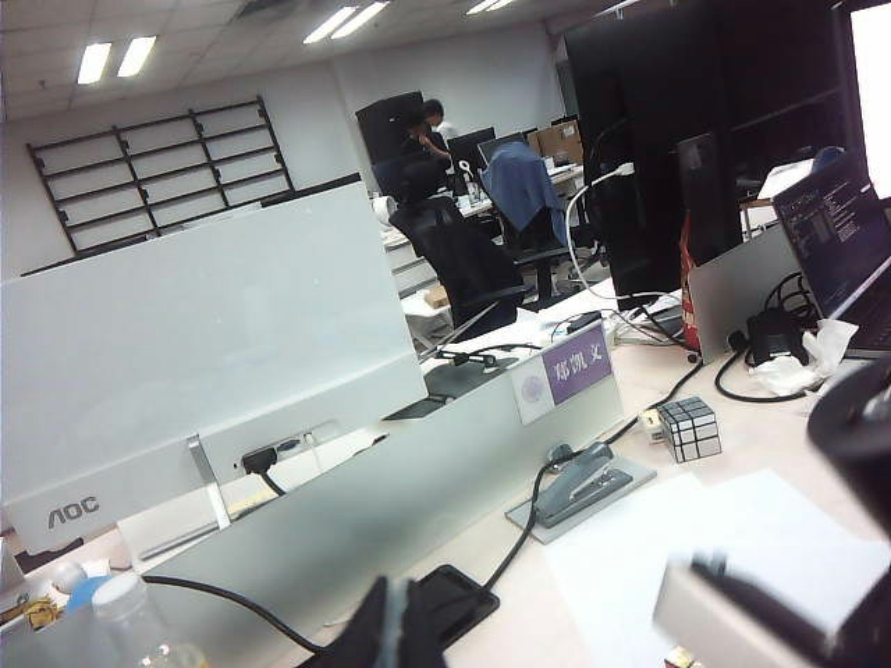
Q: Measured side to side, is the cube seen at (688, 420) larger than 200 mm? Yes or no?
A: No
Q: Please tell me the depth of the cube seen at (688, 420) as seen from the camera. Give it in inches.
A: 31.6 in
